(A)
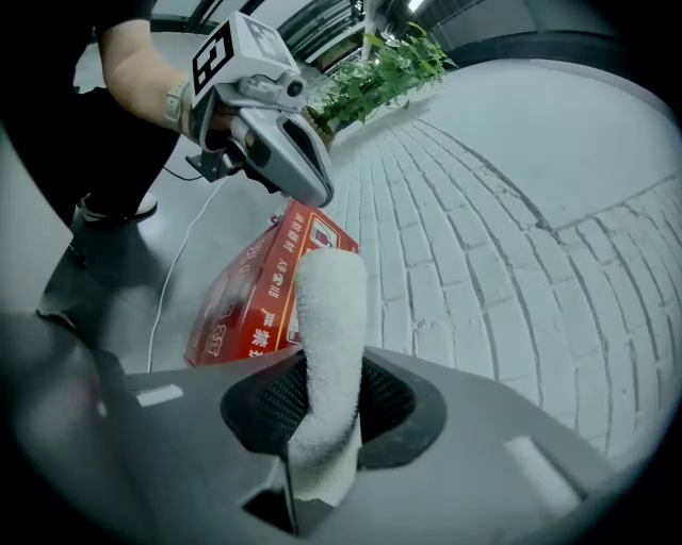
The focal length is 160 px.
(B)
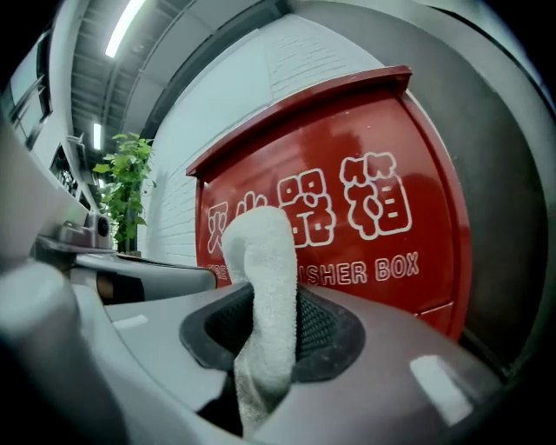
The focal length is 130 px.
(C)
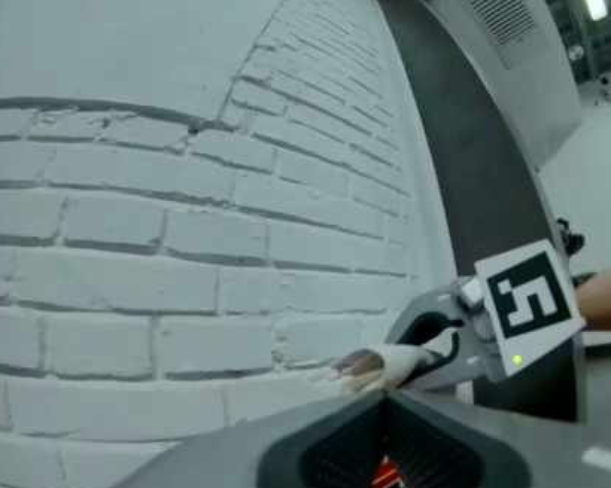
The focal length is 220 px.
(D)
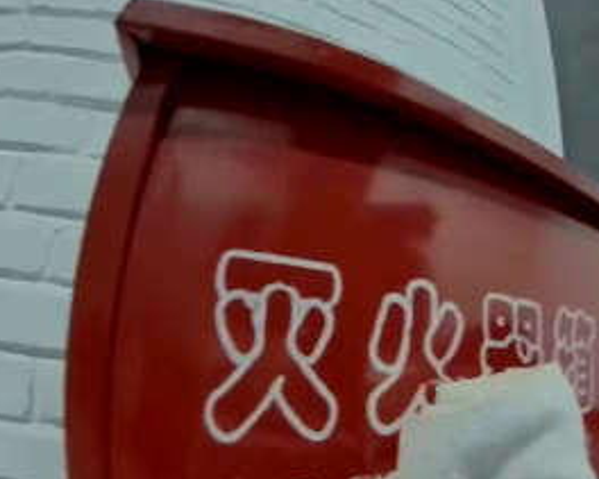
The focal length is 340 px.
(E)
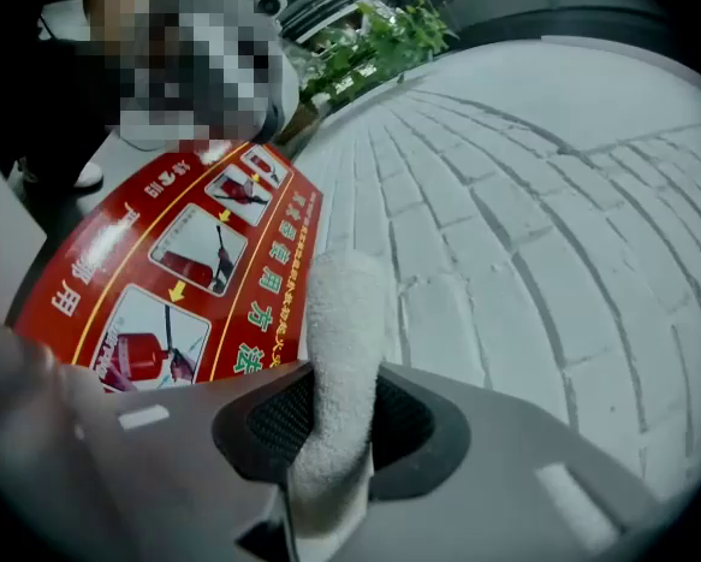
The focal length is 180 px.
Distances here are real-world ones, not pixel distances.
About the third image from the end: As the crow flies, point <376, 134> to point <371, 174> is 0.132 metres.
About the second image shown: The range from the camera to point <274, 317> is 0.070 metres.
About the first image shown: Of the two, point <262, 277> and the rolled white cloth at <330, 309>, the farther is point <262, 277>.
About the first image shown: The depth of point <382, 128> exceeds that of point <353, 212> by 0.428 metres.
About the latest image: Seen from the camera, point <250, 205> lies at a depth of 0.164 metres.
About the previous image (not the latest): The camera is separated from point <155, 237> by 0.128 metres.
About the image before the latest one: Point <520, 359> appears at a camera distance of 0.144 metres.
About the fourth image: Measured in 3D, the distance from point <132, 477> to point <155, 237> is 0.082 metres.
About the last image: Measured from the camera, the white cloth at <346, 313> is 0.088 metres away.
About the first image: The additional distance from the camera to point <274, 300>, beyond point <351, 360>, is 0.097 metres.
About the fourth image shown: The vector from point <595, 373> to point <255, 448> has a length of 0.219 metres.
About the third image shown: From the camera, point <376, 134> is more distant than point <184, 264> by 0.235 metres.
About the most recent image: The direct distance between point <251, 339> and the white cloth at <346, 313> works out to 0.087 metres.
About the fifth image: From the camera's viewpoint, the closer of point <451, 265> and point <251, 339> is point <251, 339>.
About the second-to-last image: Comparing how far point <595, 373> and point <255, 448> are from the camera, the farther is point <595, 373>.
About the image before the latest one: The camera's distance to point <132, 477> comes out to 0.097 metres.
